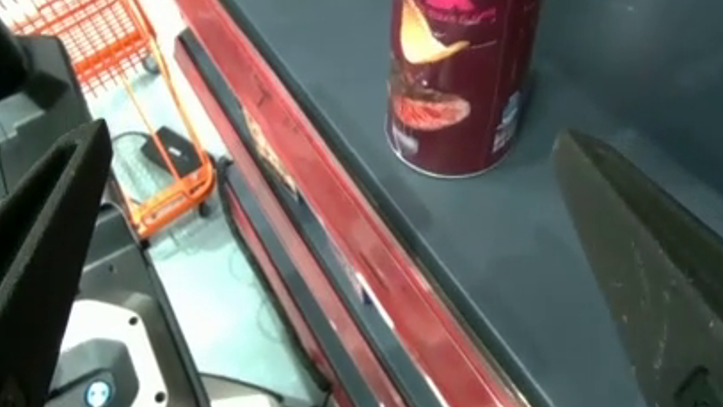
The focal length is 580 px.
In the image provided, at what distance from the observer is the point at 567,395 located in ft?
0.812

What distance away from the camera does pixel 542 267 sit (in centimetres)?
27.6

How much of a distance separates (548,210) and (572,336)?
0.198ft

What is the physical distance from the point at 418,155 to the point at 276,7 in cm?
16.1

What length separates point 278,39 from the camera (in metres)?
0.368

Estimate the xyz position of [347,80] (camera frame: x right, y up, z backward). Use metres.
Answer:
(-0.009, 0.074, -0.345)

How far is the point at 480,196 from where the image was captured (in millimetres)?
297

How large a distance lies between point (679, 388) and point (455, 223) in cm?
20.0

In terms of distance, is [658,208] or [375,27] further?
[375,27]

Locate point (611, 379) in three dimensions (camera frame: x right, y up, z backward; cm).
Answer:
(9.8, -6.9, -24.9)

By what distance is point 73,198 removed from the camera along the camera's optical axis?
9.7 cm

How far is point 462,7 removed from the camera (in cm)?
20.8

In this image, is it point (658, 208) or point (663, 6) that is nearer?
point (658, 208)

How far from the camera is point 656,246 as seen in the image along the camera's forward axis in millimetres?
93

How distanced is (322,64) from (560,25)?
141 millimetres

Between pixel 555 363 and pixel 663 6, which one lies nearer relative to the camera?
pixel 555 363

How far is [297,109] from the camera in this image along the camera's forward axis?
335 millimetres

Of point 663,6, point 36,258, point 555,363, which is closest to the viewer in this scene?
point 36,258

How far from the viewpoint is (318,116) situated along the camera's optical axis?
338 mm

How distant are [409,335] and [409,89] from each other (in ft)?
0.396

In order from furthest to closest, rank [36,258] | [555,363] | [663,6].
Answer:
[663,6] → [555,363] → [36,258]

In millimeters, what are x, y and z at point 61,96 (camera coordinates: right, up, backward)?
(-279, 99, -508)

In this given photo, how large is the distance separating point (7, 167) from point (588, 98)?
0.449 m
